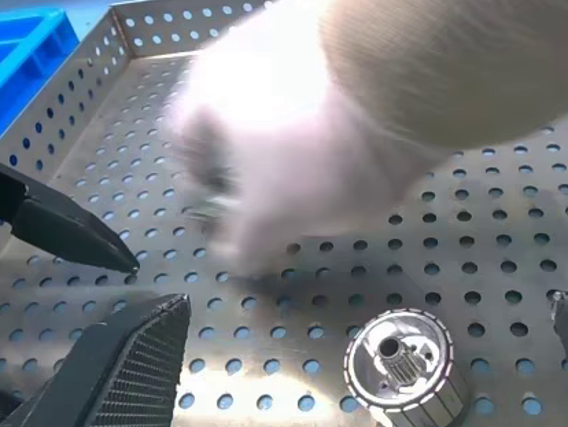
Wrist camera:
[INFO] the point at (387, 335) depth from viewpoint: 7.1 in
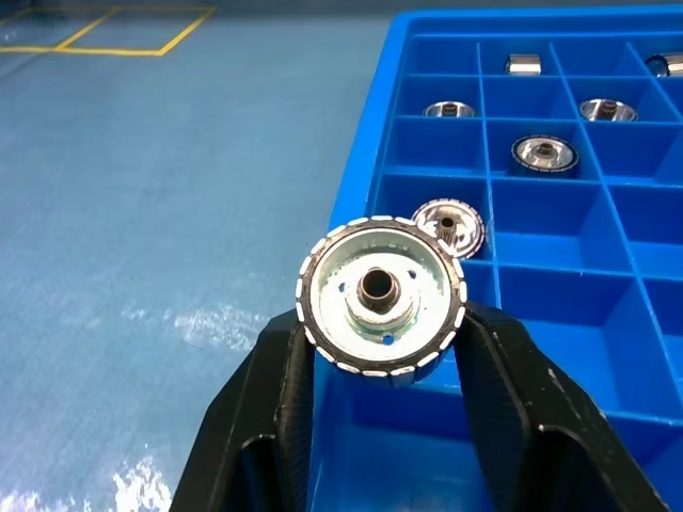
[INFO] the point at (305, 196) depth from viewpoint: 10.8 in
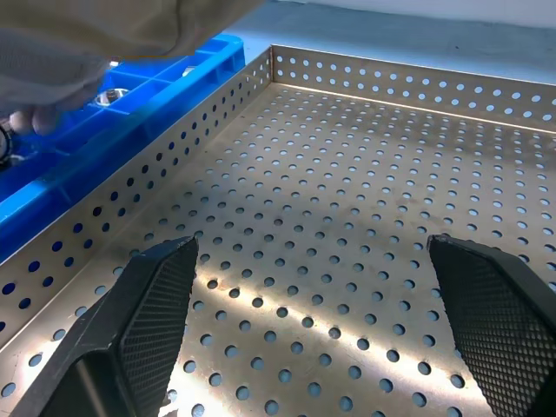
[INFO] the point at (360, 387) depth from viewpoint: 6.7 in
